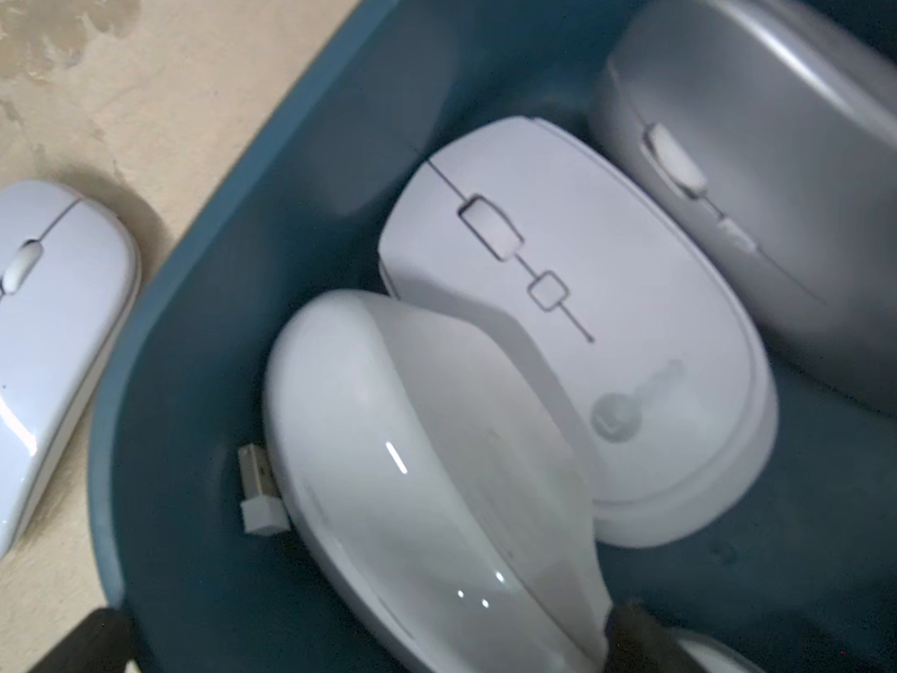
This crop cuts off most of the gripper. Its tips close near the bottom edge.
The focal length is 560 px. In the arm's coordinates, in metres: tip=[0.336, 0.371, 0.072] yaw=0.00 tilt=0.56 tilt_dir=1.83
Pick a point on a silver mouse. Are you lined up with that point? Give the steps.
Silver mouse: at (854, 198)
Going straight down, the gripper lands at: (381, 618)
Error right in the picture ≈ 0.082 m
Error up in the picture ≈ 0.072 m
Picture right, in the arm's axes = (cos(yaw), sin(yaw)) = (cos(0.00), sin(0.00)) = (1.000, 0.000)
Picture up, in the arm's axes = (-sin(yaw), cos(yaw)) = (0.000, 1.000)
Move = error right · picture right + error up · picture up = 0.082 · (1.000, 0.000) + 0.072 · (0.000, 1.000) = (0.082, 0.072) m
Goal = tip + move = (0.336, 0.371) + (0.082, 0.072) = (0.418, 0.443) m
Distance to move = √(0.082² + 0.072²) = 0.109 m
Lined up (within 0.02 m)? 0.109 ≥ 0.02, so no
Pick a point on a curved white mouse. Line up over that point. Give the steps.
Curved white mouse: at (425, 489)
Going straight down, the gripper lands at: (381, 618)
Error right in the picture ≈ 0.008 m
Error up in the picture ≈ 0.024 m
Picture right, in the arm's axes = (cos(yaw), sin(yaw)) = (cos(0.00), sin(0.00)) = (1.000, 0.000)
Picture up, in the arm's axes = (-sin(yaw), cos(yaw)) = (0.000, 1.000)
Move = error right · picture right + error up · picture up = 0.008 · (1.000, 0.000) + 0.024 · (0.000, 1.000) = (0.008, 0.024) m
Goal = tip + move = (0.336, 0.371) + (0.008, 0.024) = (0.344, 0.395) m
Distance to move = √(0.008² + 0.024²) = 0.025 m
Lined up before the move (within 0.02 m)? 0.025 ≥ 0.02, so no
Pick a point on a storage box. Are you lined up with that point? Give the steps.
Storage box: at (205, 265)
Going straight down, the gripper lands at: (381, 618)
Error right in the picture ≈ -0.030 m
Error up in the picture ≈ 0.061 m
Picture right, in the arm's axes = (cos(yaw), sin(yaw)) = (cos(0.00), sin(0.00)) = (1.000, 0.000)
Picture up, in the arm's axes = (-sin(yaw), cos(yaw)) = (0.000, 1.000)
Move = error right · picture right + error up · picture up = -0.030 · (1.000, 0.000) + 0.061 · (0.000, 1.000) = (-0.030, 0.061) m
Goal = tip + move = (0.336, 0.371) + (-0.030, 0.061) = (0.306, 0.432) m
Distance to move = √((-0.030)² + 0.061²) = 0.068 m
Lined up (within 0.02 m)? 0.068 ≥ 0.02, so no
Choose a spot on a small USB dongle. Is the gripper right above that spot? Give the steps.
Small USB dongle: at (260, 492)
Going straight down, the gripper lands at: (381, 618)
Error right in the picture ≈ -0.030 m
Error up in the picture ≈ 0.018 m
Picture right, in the arm's axes = (cos(yaw), sin(yaw)) = (cos(0.00), sin(0.00)) = (1.000, 0.000)
Picture up, in the arm's axes = (-sin(yaw), cos(yaw)) = (0.000, 1.000)
Move = error right · picture right + error up · picture up = -0.030 · (1.000, 0.000) + 0.018 · (0.000, 1.000) = (-0.030, 0.018) m
Goal = tip + move = (0.336, 0.371) + (-0.030, 0.018) = (0.306, 0.389) m
Distance to move = √((-0.030)² + 0.018²) = 0.035 m
Lined up (within 0.02 m)? 0.035 ≥ 0.02, so no
